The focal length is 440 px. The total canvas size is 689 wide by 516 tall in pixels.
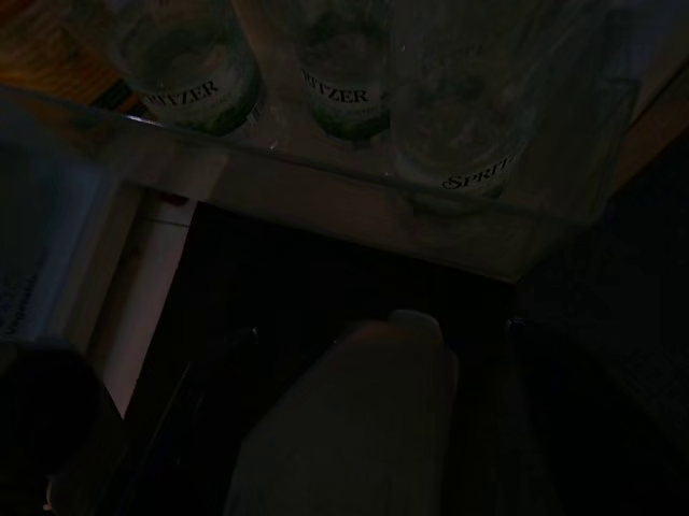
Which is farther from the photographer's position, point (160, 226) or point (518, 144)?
point (160, 226)

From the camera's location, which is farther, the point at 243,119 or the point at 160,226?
the point at 160,226

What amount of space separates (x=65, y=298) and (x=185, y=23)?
26.6 cm

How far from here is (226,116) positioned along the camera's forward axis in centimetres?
23.2

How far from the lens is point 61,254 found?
36.3cm

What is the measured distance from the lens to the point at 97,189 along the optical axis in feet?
1.228

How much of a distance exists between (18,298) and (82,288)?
0.151 ft

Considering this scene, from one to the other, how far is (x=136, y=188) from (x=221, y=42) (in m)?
0.244

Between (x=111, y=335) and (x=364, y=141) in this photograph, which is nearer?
(x=364, y=141)

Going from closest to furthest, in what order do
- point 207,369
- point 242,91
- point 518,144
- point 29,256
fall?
point 207,369 → point 518,144 → point 242,91 → point 29,256

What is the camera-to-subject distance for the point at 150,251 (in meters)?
0.399

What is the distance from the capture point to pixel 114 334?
382mm

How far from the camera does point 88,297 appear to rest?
36.9cm

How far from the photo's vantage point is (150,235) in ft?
1.321

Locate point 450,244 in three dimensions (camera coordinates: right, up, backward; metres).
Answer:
(0.053, 0.004, -0.221)

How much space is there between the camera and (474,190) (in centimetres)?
20.3

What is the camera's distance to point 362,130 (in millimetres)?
248

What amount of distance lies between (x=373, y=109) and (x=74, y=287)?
288 millimetres

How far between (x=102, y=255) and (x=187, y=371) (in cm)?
34.6

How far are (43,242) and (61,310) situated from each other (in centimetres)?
6.5

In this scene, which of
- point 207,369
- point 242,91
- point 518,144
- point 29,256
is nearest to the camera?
point 207,369

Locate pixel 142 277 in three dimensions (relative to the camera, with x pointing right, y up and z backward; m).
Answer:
(-0.184, -0.023, -0.392)

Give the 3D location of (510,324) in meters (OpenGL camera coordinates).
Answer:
(0.041, -0.018, -0.109)
